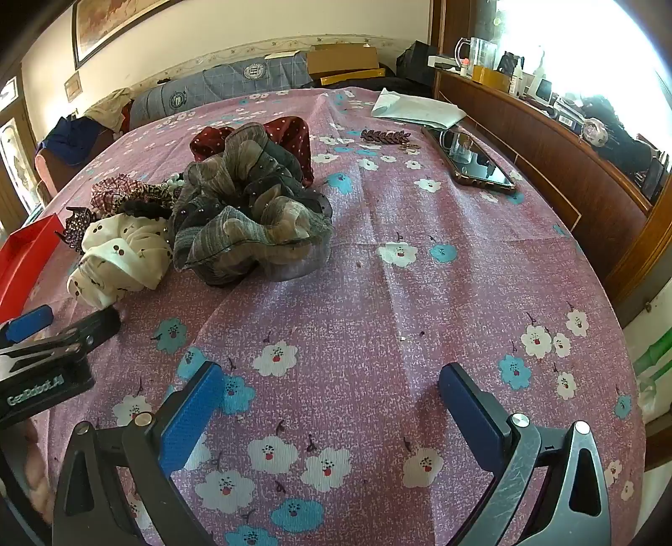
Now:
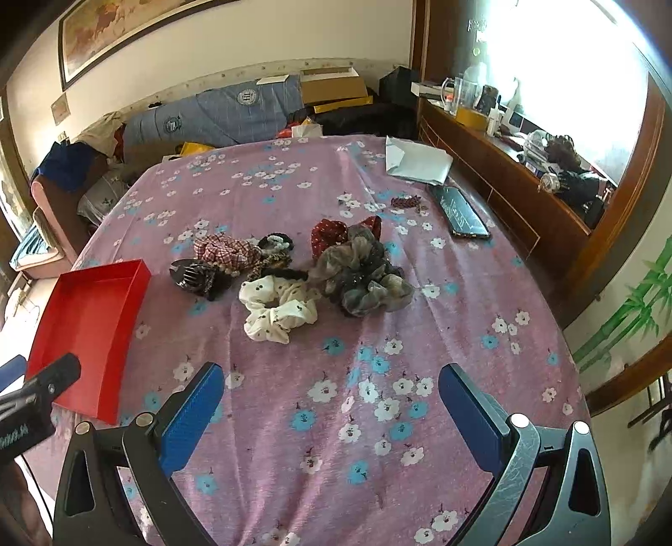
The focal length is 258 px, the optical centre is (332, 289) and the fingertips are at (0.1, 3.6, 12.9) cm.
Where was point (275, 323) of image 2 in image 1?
[83, 270]
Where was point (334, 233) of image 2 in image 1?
[216, 144]
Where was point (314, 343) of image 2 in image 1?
[146, 326]
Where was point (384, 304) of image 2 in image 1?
[257, 259]
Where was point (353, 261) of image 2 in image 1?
[217, 176]
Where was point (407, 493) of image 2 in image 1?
out of view
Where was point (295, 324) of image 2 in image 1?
[120, 281]
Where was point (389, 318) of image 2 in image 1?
[284, 296]
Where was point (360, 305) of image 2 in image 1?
[191, 251]
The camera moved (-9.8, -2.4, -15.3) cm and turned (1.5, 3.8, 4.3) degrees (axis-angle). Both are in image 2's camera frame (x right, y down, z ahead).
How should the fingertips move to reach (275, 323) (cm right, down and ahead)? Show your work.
Match in image 1: (83, 270)
Lens distortion: too large to triangulate
Depth by eye ~ 24.2 cm
Right of the camera = (x - centre x) * depth / focal length = (275 - 332) * 24.2 / 258 = -5.3 cm
Down from the camera = (y - centre y) * depth / focal length = (323 - 289) * 24.2 / 258 = 3.2 cm
Offset = (right, down, depth) - fingertips = (-5.3, 3.2, 24.2) - (0.1, 3.6, 12.9) = (-5.4, -0.4, 11.3) cm
Between the fingers? no
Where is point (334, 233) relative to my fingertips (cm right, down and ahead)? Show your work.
Match in image 1: (216, 144)
Lens distortion: too large to triangulate
Depth by eye ~ 29.2 cm
Right of the camera = (x - centre x) * depth / focal length = (334 - 332) * 29.2 / 258 = 0.2 cm
Down from the camera = (y - centre y) * depth / focal length = (233 - 289) * 29.2 / 258 = -6.3 cm
Offset = (right, down, depth) - fingertips = (0.2, -6.3, 29.2) - (0.1, 3.6, 12.9) = (0.1, -9.9, 16.3) cm
Between the fingers? no
